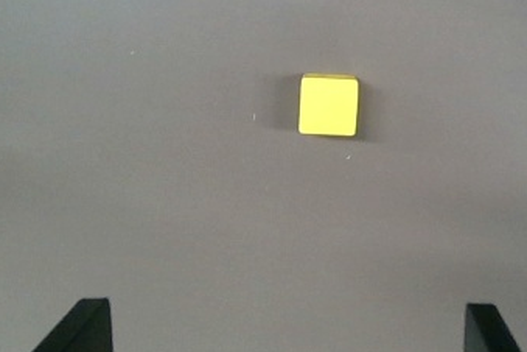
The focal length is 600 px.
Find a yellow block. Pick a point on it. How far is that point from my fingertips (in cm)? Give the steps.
Where the fingertips would meet: at (293, 318), depth ≈ 16.4 cm
Yellow block: at (327, 97), depth ≈ 52.5 cm
Forward = object depth - fingertip depth = 52.5 - 16.4 = 36.1 cm
Right of the fingertips ≈ 0.5 cm
Down from the fingertips ≈ -6.1 cm
Distance = √(forward² + right² + down²) = √(36.1² + 0.5² + (-6.1)²) = 36.6 cm
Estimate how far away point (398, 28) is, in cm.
56.5
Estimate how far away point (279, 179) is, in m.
0.583
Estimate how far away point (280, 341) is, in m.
0.601
